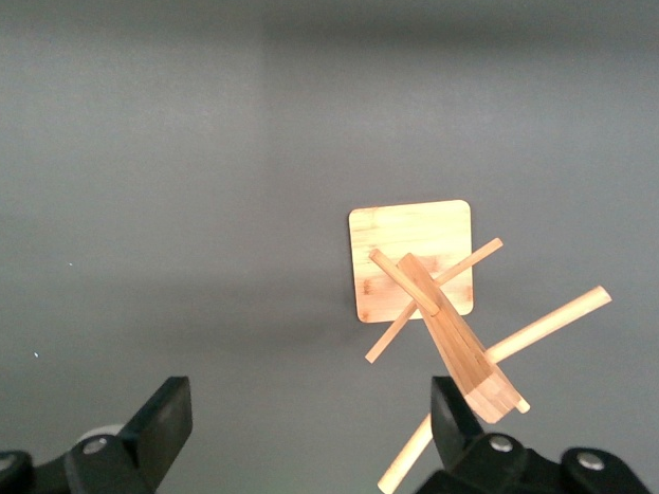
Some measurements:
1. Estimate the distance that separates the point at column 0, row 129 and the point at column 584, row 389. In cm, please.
90.4
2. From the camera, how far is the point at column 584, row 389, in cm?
59.3
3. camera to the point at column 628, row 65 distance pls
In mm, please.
512
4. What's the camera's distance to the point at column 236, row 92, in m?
0.536
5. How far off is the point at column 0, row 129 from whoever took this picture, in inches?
21.9
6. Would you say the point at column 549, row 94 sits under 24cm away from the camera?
No.
